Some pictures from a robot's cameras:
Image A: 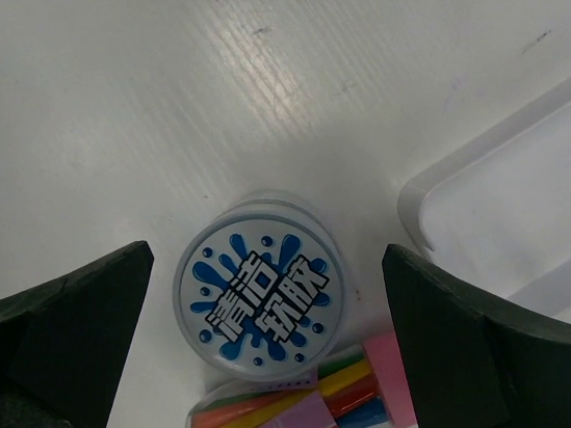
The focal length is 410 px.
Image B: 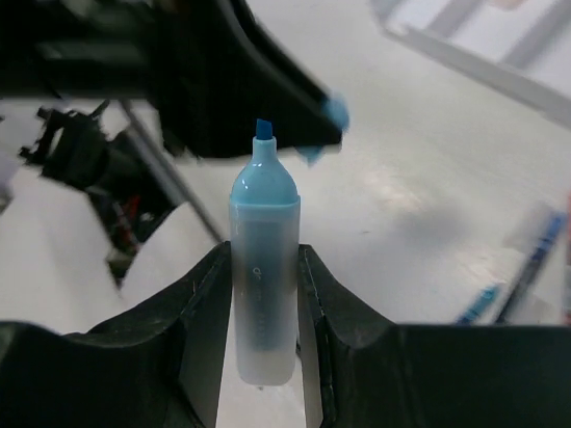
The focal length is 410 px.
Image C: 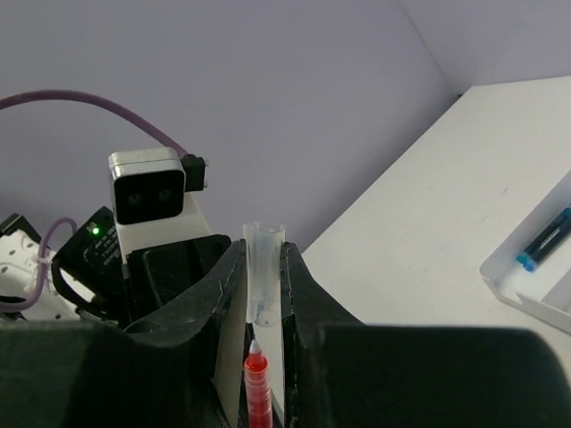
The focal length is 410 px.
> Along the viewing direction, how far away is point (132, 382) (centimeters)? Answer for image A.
23
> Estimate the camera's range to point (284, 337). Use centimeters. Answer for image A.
15
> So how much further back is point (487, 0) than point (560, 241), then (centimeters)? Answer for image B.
9
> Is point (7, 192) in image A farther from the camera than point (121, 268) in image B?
no
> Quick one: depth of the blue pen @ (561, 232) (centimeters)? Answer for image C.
45
